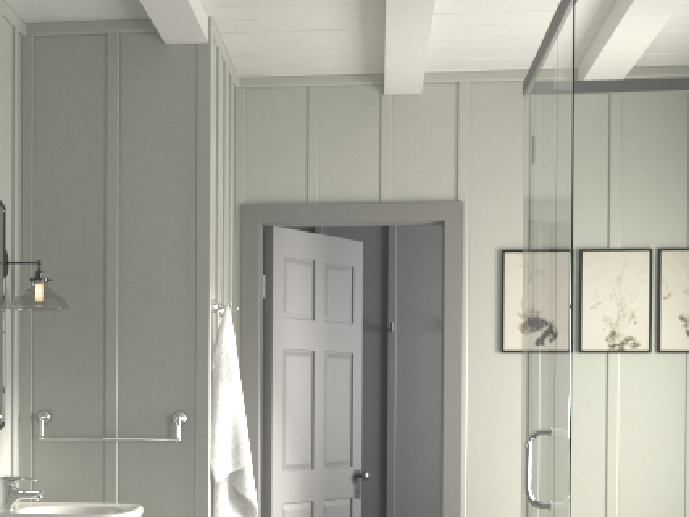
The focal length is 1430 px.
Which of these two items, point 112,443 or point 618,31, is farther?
point 112,443

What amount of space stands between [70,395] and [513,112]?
2.44 metres

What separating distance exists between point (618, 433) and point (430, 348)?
422 cm

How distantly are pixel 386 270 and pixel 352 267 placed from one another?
26.3 inches

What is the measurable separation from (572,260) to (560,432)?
47 centimetres

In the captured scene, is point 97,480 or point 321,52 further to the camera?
point 321,52

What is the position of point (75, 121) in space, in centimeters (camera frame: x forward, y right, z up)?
(567, -107, 54)

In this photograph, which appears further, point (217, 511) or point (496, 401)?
point (496, 401)

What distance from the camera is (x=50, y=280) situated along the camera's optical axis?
17.5ft

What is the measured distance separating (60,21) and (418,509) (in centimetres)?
347

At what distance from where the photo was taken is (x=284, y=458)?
21.9 ft

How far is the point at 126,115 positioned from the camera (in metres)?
5.67

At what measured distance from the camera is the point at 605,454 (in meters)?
3.66

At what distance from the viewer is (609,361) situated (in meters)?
3.68

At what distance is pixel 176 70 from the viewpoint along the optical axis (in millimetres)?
5677

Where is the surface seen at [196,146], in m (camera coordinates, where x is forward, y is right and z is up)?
(5.64, -0.58, 0.44)

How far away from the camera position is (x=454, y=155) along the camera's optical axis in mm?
6651

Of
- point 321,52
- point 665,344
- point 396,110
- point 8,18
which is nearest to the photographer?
point 665,344

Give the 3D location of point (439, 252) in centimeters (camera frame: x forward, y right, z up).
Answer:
(792, 51, 2)

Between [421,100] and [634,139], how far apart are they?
300 cm

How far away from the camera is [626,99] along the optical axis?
3.74 meters

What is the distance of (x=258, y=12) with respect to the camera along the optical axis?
563cm

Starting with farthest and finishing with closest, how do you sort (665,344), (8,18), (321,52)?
(321,52) → (8,18) → (665,344)
